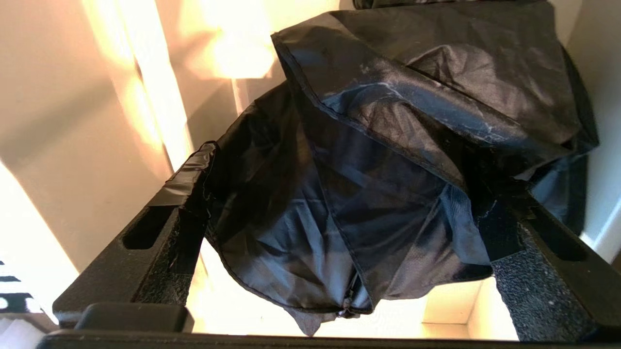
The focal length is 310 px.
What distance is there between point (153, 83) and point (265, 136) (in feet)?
0.16

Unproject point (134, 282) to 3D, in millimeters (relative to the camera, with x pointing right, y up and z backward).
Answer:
(-38, -23, -66)

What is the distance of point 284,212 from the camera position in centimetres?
11.7

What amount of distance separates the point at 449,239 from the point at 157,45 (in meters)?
0.13

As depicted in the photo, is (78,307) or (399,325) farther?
(399,325)

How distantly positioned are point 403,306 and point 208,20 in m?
0.27

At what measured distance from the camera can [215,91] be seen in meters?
0.16

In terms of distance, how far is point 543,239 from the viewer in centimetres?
7.8

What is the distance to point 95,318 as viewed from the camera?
5.8 cm

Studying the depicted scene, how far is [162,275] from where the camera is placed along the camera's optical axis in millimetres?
75

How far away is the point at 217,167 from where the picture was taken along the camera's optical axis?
121 millimetres

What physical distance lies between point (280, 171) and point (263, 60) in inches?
3.17

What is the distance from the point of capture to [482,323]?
0.846ft

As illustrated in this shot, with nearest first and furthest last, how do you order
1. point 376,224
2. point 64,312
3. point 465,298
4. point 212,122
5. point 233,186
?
point 64,312
point 376,224
point 233,186
point 212,122
point 465,298

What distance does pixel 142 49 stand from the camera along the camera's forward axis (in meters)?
0.11

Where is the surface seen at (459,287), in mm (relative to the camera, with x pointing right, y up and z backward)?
(126, -95, -263)

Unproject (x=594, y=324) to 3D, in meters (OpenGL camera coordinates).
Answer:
(0.055, -0.029, -0.060)

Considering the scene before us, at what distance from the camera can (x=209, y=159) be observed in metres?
0.12

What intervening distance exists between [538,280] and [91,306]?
98 millimetres

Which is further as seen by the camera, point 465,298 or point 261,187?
point 465,298

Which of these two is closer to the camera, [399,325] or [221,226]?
[221,226]

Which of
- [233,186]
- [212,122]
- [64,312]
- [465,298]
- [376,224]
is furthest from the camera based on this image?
[465,298]

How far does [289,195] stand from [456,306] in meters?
0.24
